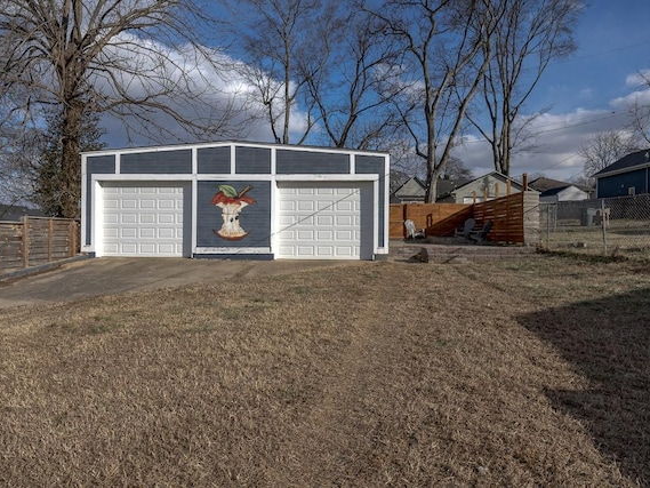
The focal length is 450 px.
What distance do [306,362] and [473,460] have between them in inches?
67.9

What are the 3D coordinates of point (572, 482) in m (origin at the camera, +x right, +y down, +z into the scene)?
(1.13, 1.09, 2.08)

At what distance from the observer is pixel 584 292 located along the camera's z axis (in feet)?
21.6

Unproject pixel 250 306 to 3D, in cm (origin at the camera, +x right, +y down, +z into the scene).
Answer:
(-99, 84, 606)

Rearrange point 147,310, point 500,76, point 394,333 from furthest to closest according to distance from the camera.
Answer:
point 500,76
point 147,310
point 394,333

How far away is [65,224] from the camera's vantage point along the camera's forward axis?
11707 mm

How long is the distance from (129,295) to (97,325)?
90.3 inches

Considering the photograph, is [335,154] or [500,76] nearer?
[335,154]

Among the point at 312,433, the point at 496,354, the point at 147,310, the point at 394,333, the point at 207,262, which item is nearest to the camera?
the point at 312,433

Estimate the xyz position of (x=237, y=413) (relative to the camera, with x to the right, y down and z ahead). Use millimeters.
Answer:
(-543, 1043, 2795)

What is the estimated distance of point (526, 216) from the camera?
12.3m

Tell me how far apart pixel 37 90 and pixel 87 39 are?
3.67 meters

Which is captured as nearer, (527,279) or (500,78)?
(527,279)

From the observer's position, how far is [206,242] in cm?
1218

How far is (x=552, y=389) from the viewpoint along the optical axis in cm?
314

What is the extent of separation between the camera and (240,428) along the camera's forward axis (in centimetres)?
261

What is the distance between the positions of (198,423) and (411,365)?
5.85ft

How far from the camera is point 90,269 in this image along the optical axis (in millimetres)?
10527

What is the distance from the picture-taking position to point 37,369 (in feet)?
11.9

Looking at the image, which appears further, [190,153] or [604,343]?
[190,153]

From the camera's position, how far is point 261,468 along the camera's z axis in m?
2.22

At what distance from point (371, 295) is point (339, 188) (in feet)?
19.0

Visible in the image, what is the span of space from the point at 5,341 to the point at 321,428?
147 inches
